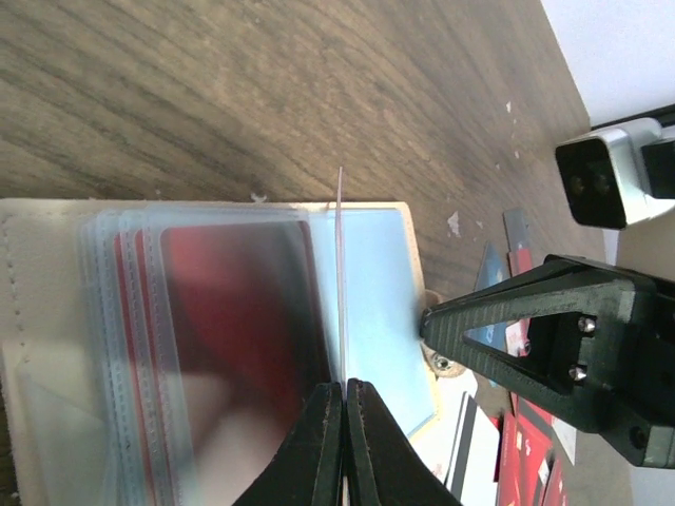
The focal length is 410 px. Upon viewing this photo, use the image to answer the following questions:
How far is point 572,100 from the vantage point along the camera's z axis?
26.62 inches

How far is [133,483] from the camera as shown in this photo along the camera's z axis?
9.3 centimetres

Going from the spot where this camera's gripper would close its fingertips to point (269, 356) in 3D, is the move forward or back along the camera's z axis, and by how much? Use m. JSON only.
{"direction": "forward", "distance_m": 0.030}

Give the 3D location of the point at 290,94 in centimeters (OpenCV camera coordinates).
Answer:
(-1.9, -6.0, 15.2)

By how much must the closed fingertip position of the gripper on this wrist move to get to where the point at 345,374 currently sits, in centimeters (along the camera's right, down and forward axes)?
(0.1, 0.6, 4.7)

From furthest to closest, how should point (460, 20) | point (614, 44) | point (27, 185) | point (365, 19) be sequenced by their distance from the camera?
point (614, 44), point (460, 20), point (365, 19), point (27, 185)

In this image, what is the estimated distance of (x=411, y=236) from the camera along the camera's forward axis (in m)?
0.200

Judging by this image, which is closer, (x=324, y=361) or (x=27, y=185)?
(x=27, y=185)

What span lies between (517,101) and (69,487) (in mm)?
442

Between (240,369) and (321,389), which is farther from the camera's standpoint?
(240,369)

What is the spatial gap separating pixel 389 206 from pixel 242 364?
10.4 cm

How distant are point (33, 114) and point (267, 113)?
0.070 meters

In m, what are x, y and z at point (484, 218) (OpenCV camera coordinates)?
(0.100, -0.027, 0.289)

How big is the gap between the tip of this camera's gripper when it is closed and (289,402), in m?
0.039

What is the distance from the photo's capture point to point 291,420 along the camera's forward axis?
12.9 cm

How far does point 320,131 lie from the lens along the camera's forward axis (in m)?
0.162

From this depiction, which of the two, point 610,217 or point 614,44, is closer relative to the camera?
point 610,217

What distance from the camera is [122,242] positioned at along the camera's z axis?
9.7 cm

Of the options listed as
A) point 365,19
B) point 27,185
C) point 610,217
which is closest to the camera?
point 27,185

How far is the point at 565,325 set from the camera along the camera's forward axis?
0.177 metres

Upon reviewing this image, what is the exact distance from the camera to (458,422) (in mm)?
215

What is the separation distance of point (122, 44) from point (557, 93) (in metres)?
0.626

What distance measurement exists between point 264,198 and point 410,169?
4.10 inches

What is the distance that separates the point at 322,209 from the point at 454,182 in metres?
0.132

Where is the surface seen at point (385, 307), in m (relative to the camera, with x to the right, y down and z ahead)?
(0.018, 0.021, 0.174)

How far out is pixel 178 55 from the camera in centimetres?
11.7

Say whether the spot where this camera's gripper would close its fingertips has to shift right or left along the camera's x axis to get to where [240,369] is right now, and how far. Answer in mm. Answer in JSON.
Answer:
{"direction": "left", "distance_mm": 29}
